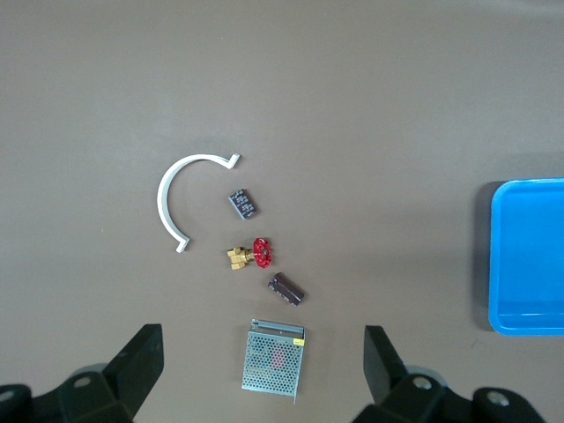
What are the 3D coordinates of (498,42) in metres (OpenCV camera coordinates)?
(0.348, -0.281, 0.551)

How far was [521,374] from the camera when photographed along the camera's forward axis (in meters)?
0.613

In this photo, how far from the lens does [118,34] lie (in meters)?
0.583

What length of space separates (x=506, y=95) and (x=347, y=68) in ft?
0.872

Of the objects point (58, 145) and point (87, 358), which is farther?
point (87, 358)

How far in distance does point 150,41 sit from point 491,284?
707mm

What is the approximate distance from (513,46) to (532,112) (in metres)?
0.112

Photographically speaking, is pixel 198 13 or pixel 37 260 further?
pixel 37 260

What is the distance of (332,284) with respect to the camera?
2.010ft

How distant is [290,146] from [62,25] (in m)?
0.447

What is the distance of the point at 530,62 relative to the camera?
55.2 centimetres

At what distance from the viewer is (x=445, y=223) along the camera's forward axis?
1.933ft

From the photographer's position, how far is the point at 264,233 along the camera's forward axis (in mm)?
609

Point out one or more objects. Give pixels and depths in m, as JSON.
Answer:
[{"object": "dark capacitor", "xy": [287, 288], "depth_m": 0.597}]

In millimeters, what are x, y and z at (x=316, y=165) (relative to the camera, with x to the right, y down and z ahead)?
(55, -86, 590)

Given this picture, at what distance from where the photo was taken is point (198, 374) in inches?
25.49

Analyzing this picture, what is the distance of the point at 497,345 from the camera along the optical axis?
609mm
